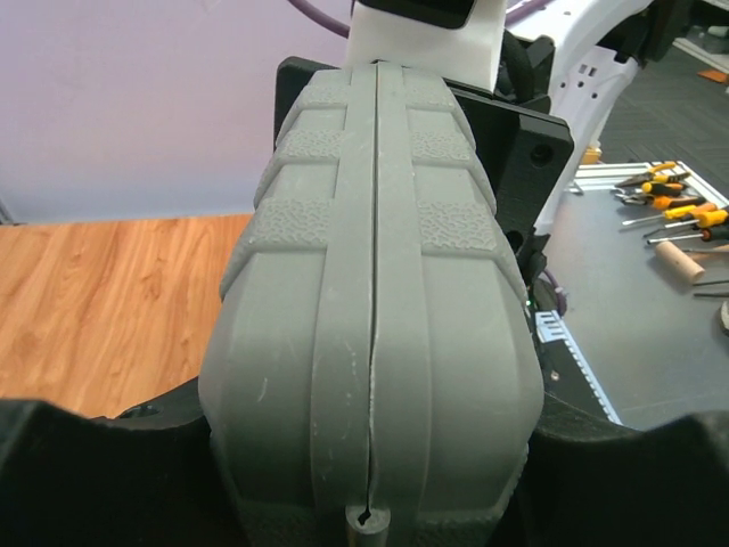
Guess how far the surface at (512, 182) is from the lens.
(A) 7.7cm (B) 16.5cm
(B)
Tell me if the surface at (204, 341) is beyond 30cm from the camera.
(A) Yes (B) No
(A)
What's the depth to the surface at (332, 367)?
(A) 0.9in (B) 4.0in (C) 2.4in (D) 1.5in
(C)
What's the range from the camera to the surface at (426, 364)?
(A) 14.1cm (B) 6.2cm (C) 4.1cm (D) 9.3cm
(B)
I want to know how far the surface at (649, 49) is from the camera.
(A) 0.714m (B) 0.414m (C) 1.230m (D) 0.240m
(B)
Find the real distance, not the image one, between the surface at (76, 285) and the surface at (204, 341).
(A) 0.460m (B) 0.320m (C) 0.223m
(C)
